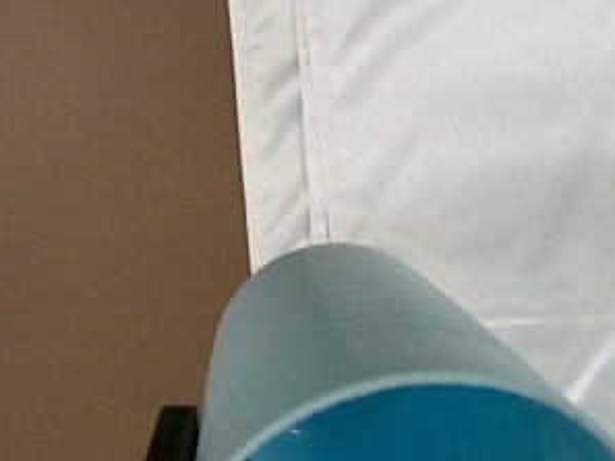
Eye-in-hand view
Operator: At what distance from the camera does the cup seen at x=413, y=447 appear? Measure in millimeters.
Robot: 204 millimeters
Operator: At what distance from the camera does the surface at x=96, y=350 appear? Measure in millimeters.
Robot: 544 millimeters
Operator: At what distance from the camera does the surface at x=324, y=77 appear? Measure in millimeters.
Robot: 517 millimeters
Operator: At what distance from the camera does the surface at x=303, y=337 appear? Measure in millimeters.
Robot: 143 millimeters
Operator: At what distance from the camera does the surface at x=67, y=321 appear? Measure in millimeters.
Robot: 539 millimeters
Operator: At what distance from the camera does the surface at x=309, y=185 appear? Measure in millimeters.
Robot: 530 millimeters
